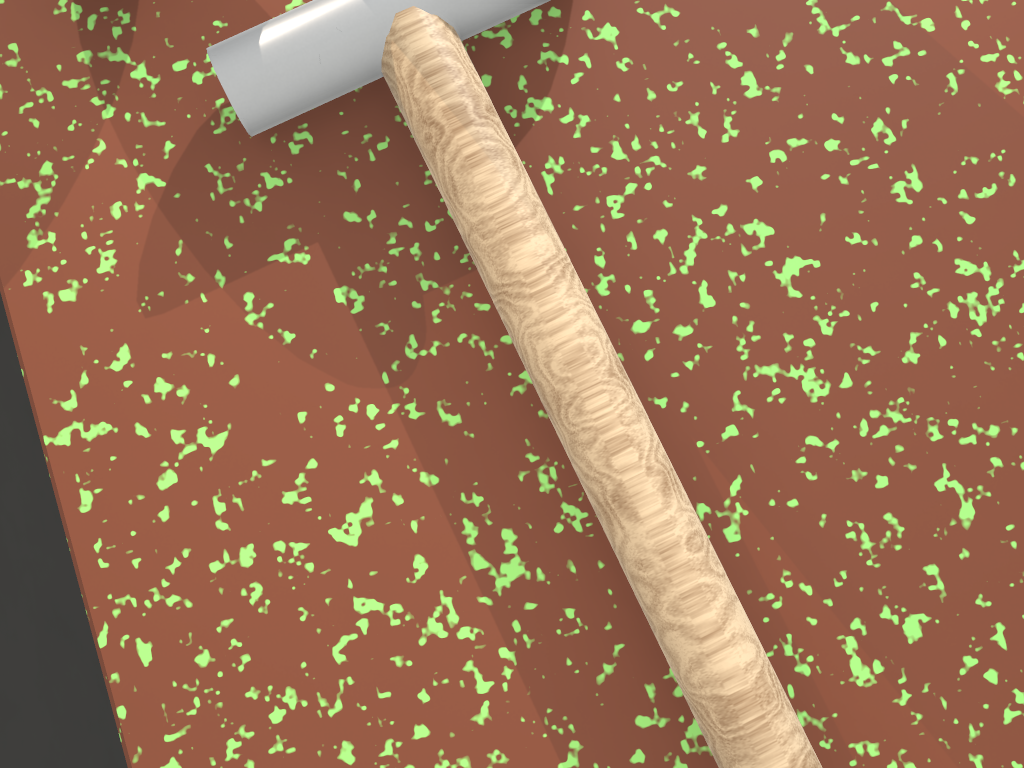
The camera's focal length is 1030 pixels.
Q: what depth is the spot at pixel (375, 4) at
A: 0.287 m.
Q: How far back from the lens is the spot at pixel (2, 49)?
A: 0.313 m.
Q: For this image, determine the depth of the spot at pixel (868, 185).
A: 0.307 m.
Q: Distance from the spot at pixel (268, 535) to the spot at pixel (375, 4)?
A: 0.153 m.
